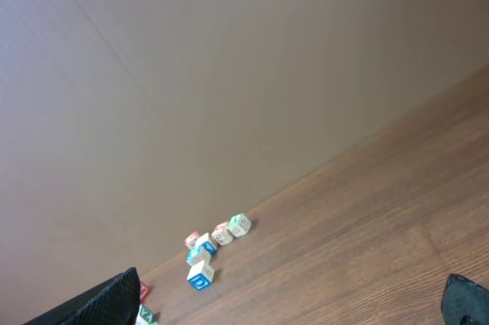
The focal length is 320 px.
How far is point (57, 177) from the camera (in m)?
0.64
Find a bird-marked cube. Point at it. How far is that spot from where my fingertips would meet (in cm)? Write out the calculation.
Where the fingertips would meet: pixel (290, 288), depth ≈ 9.5 cm
Bird-marked cube: pixel (200, 272), depth ≈ 51.6 cm
Ahead = object depth - fingertip depth = 51.6 - 9.5 = 42.1 cm
Right of the fingertips ≈ -14.9 cm
Down from the fingertips ≈ 12.9 cm
Distance = √(ahead² + right² + down²) = √(42.1² + (-14.9)² + 12.9²) = 46.5 cm
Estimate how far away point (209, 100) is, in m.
0.58
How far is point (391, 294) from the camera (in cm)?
30.3
